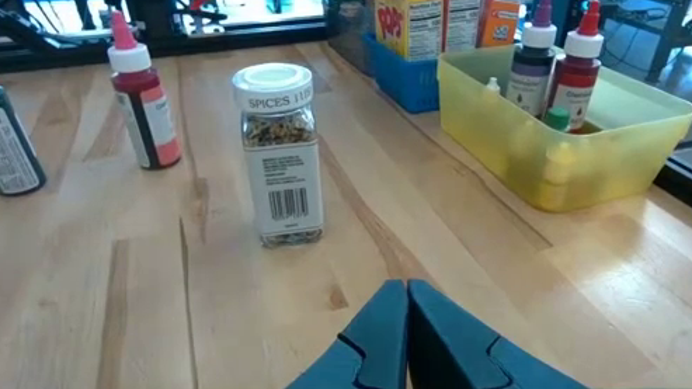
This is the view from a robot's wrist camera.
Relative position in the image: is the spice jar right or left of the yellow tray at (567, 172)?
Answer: Left.
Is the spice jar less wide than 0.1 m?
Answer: Yes.
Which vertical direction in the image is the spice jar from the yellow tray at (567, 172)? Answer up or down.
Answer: Up.
